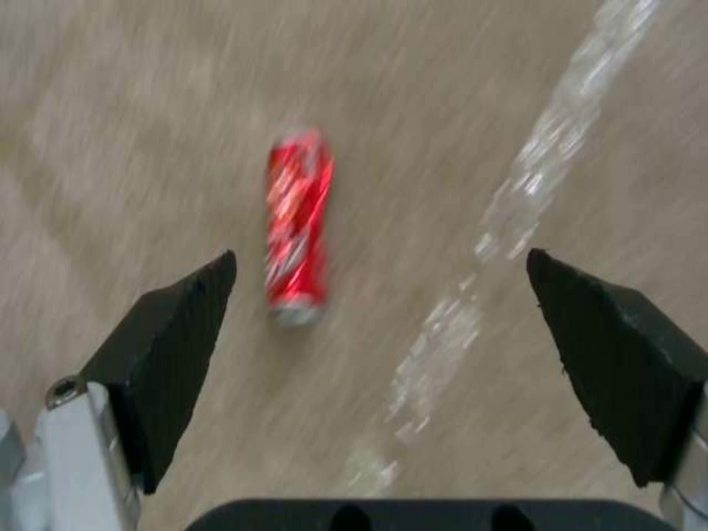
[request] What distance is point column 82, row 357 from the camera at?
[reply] 38.1cm.
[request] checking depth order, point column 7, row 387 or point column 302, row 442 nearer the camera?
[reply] Point column 302, row 442.
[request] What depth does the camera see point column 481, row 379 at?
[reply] 30.5cm.
